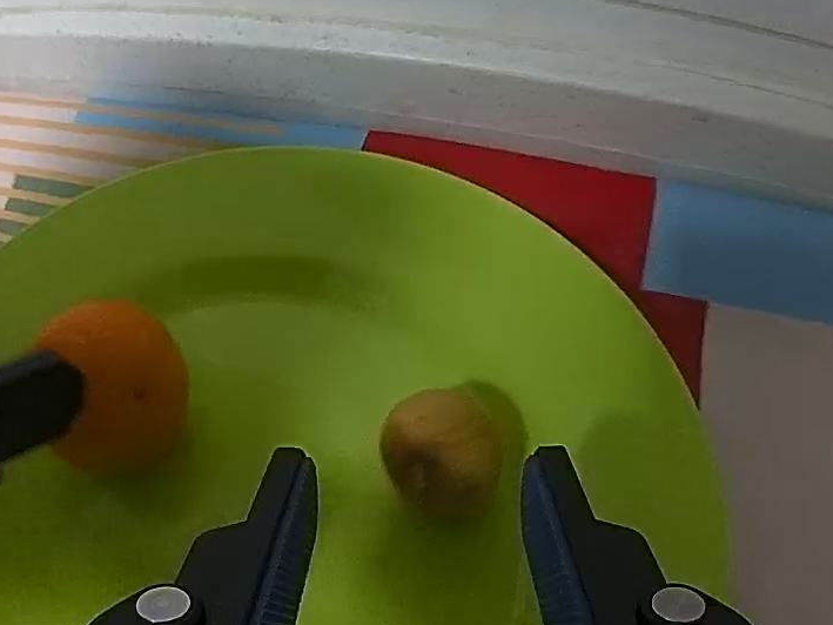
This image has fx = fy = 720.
**Question:** Where, right or left, would the small orange fruit @ (129, 364) be in a top-bottom flipped copy of the picture? Answer in JSON.
**Answer:** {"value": "left"}

**Question:** Claim one: the tan fruit @ (437, 438) sits left of the small orange fruit @ (129, 364). Claim two: the tan fruit @ (437, 438) sits right of the small orange fruit @ (129, 364). Which claim is true, the first claim or the second claim? Answer in JSON.
**Answer:** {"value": "the second claim"}

